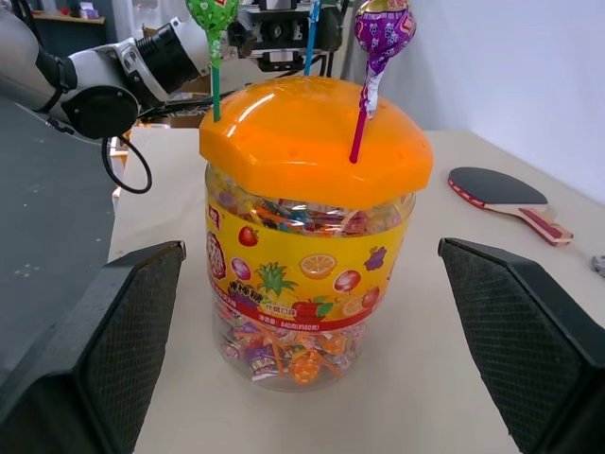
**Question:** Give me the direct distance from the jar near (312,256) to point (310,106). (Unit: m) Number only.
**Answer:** 0.077

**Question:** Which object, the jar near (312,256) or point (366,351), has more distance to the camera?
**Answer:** point (366,351)

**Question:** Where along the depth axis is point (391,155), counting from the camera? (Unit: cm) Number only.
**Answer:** 17.6

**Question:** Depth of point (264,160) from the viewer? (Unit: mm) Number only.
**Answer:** 170

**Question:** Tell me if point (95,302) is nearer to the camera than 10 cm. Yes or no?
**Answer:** yes

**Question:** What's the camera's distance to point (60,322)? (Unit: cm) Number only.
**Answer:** 6.1

